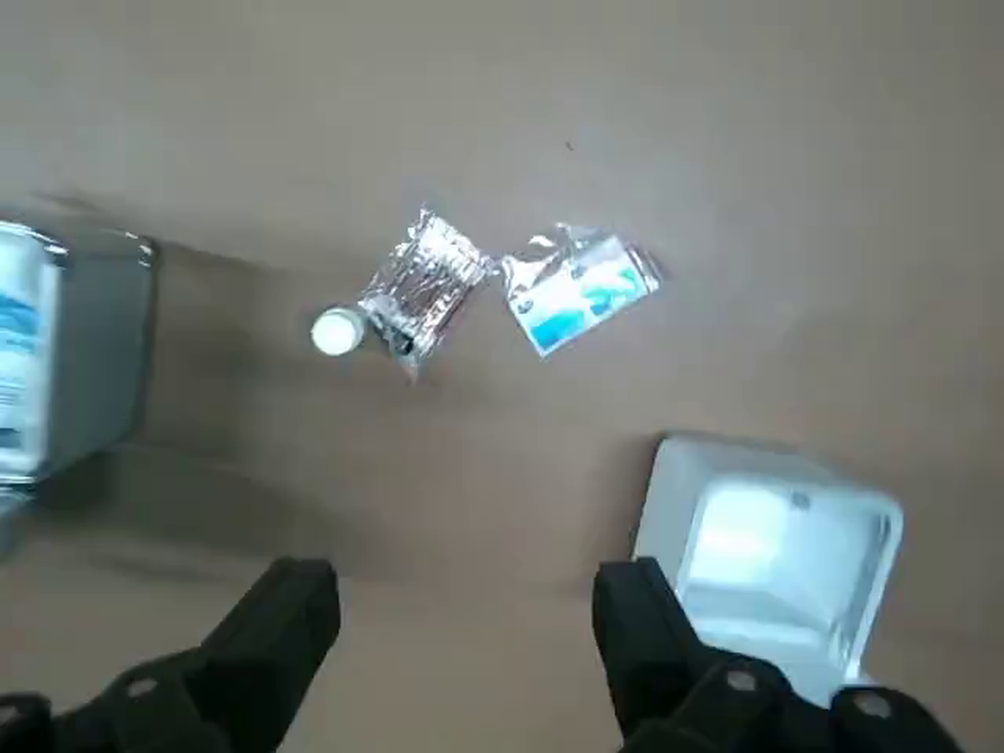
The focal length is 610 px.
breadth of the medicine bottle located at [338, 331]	4.1 cm
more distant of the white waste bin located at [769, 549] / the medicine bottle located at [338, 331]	the white waste bin
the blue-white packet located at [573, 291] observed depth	49.0 cm
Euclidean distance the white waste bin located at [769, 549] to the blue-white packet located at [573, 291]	29.1 cm
